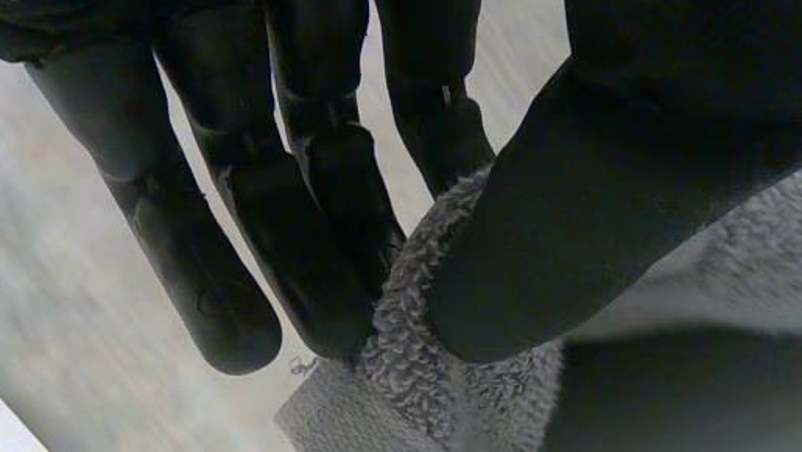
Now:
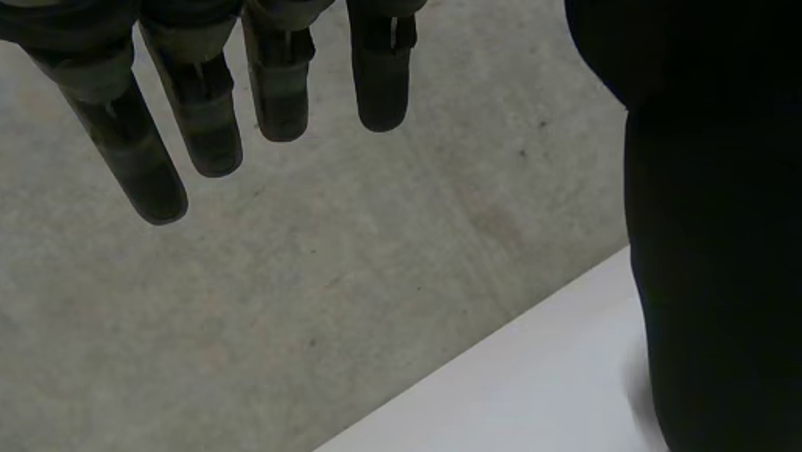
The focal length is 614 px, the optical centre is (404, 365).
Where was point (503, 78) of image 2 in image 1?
out of view
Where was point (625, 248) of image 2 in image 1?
hidden
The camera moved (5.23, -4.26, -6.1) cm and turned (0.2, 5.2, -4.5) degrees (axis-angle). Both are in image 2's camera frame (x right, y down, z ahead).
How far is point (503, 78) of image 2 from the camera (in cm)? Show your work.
In image 1: out of view, so can't triangulate
Estimated depth ~ 65.5 cm
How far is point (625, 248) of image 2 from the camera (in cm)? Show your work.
In image 1: hidden, so can't triangulate
Estimated depth ~ 70.1 cm
